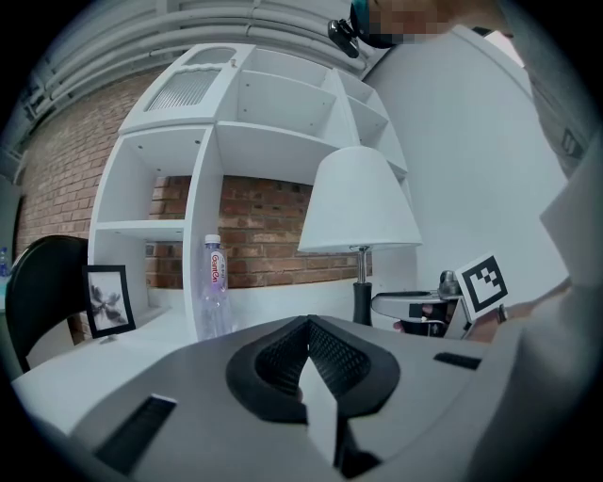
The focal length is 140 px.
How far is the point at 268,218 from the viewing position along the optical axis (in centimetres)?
58.0

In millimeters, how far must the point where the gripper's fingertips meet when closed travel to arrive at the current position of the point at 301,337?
26

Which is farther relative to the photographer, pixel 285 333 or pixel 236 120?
pixel 236 120

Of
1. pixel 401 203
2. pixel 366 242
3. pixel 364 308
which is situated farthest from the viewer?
pixel 364 308

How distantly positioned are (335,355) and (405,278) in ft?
1.97

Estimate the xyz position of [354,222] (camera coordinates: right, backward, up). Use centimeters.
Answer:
(6.2, -16.1, 2.4)

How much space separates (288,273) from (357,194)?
47.5 cm

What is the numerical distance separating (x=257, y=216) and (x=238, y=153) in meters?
0.25

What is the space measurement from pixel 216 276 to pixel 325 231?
221 mm

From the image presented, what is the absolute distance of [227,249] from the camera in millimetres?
512

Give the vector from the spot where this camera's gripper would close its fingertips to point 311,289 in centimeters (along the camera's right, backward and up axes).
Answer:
(2.7, -43.0, -13.0)

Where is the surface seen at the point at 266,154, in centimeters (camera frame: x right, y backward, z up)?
(-11.1, -39.0, 27.1)

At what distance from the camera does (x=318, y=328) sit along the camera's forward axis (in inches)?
3.43

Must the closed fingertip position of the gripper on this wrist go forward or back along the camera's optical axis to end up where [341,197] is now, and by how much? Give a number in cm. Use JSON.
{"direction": "forward", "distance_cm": 7.2}

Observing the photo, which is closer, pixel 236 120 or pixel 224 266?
pixel 224 266

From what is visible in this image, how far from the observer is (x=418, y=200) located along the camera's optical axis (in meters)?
0.48

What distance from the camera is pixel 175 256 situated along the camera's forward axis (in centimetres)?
43.6

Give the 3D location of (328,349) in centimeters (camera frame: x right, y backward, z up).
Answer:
(1.6, -7.6, -6.7)

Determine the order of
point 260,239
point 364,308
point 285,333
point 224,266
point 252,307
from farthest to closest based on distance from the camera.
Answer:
point 260,239
point 252,307
point 224,266
point 364,308
point 285,333

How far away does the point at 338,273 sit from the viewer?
67.2 centimetres

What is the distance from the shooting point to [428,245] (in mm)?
455

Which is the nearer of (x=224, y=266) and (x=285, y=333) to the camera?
(x=285, y=333)

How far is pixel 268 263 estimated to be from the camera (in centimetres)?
56.2

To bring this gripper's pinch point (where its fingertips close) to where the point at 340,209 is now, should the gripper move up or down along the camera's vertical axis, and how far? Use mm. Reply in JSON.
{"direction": "up", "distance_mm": 96}

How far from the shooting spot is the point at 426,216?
0.46m

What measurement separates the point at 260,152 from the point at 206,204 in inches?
8.76

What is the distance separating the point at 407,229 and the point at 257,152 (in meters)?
0.43
